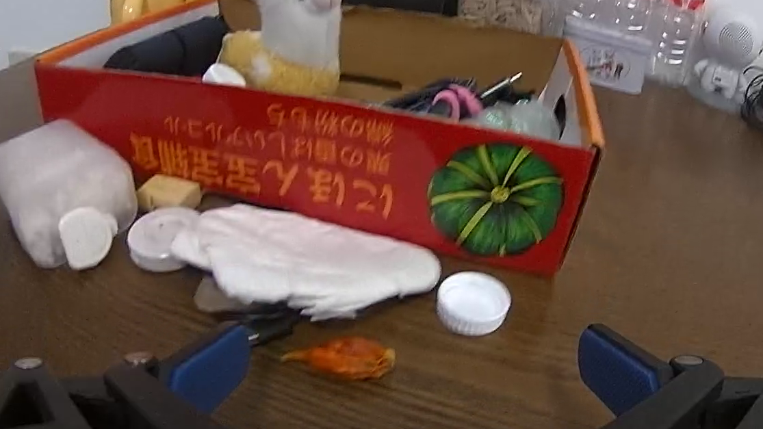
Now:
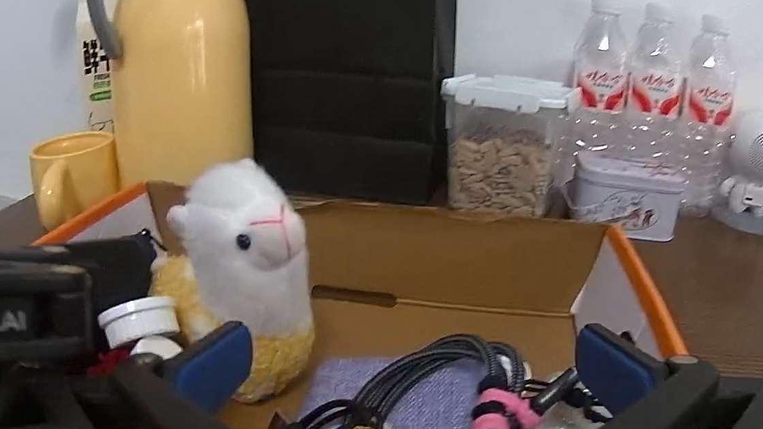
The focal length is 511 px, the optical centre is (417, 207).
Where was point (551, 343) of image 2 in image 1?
hidden
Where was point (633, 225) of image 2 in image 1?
[606, 75]
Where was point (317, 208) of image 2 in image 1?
[348, 13]
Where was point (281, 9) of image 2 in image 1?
out of view
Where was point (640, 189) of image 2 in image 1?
[612, 45]
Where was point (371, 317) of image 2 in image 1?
[381, 94]
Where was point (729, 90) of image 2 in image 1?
out of view
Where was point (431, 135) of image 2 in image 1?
out of view
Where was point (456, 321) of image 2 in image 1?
hidden
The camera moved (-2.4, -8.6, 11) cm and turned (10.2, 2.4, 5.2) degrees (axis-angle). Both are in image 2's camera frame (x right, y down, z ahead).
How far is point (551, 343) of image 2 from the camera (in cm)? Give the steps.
In image 1: hidden, so can't triangulate
Depth by eye ~ 29.7 cm
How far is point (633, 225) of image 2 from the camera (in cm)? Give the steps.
In image 1: (606, 75)
Lens distortion: too large to triangulate
Depth by eye ~ 45.1 cm
